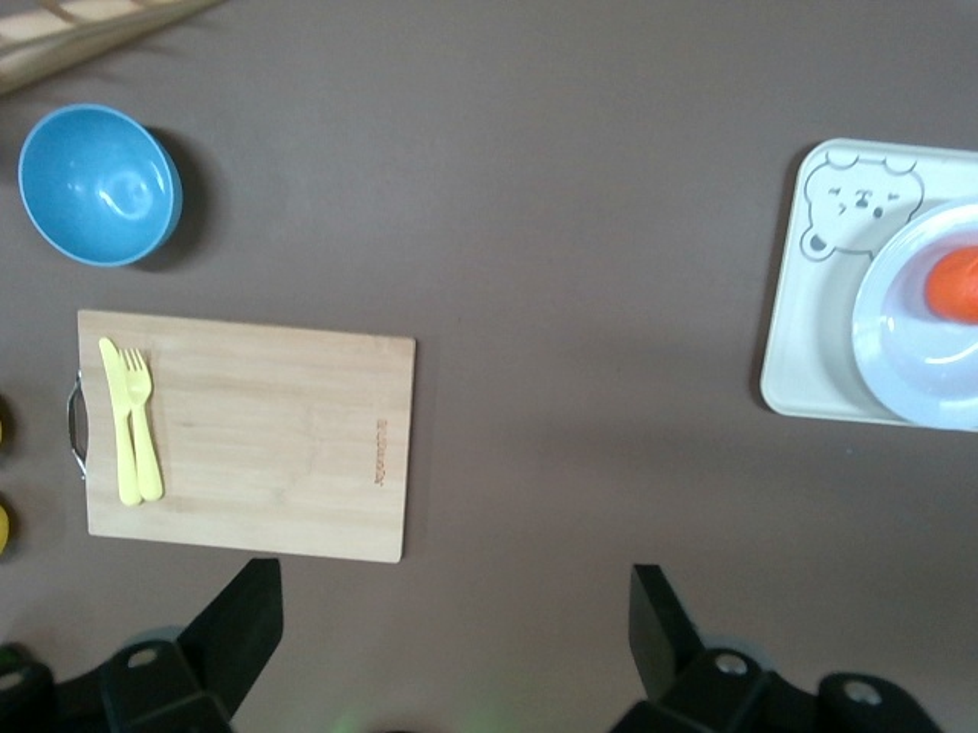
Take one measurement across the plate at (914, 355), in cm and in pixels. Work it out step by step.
True size ≈ 20.3 cm
Edge pixels: (914, 220), (914, 423)
Size in the image = 423 − 220 = 203 px
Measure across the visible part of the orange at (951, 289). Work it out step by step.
True size ≈ 6.3 cm
Edge pixels: (951, 252), (951, 319)
Size in the image = 319 − 252 = 67 px
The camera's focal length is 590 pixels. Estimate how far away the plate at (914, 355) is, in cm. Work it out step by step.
Depth = focal length × true size / size in the image = 590 × 20.3 / 203 = 59.0 cm
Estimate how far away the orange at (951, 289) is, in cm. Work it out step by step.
Depth = focal length × true size / size in the image = 590 × 6.3 / 67 = 55.5 cm
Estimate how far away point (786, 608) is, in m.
0.65
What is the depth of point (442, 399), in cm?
60.0
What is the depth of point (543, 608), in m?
0.64
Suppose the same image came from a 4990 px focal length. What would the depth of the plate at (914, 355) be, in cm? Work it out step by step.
Depth = focal length × true size / size in the image = 4990 × 20.3 / 203 = 499.0 cm
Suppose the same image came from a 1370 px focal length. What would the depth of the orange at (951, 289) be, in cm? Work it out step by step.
Depth = focal length × true size / size in the image = 1370 × 6.3 / 67 = 128.8 cm
